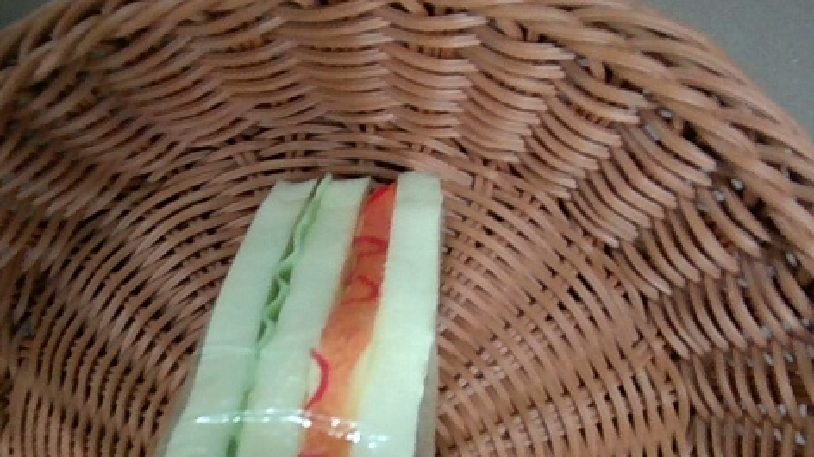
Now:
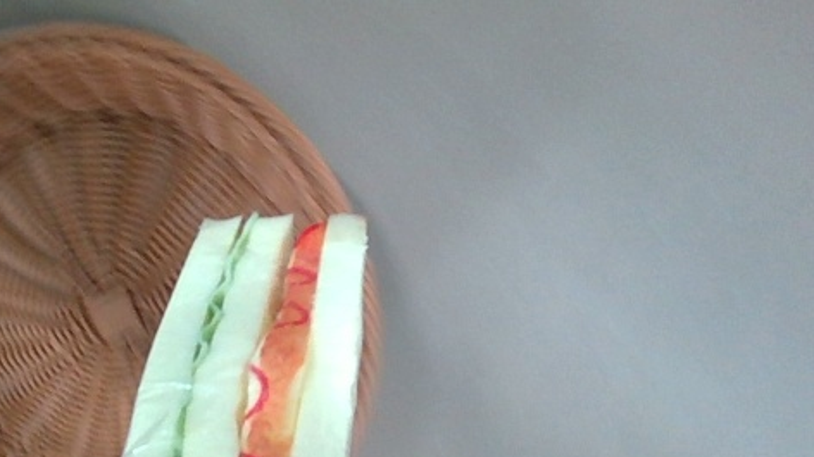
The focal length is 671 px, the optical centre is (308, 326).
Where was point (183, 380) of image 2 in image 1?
moved
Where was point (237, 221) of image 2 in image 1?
moved
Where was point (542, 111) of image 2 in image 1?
out of view
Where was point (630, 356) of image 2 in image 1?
out of view
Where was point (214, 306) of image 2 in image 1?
moved
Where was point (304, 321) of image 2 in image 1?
moved
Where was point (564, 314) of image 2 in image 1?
out of view
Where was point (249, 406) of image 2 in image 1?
moved
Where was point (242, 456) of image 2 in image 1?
moved
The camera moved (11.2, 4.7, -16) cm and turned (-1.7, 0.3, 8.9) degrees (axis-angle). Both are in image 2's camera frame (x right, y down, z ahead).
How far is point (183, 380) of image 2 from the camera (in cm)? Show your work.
Match in image 1: it moved, so can't triangulate
Estimated depth ≈ 14.9 cm
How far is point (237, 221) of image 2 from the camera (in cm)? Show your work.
Match in image 1: it moved, so can't triangulate
Estimated depth ≈ 18.0 cm
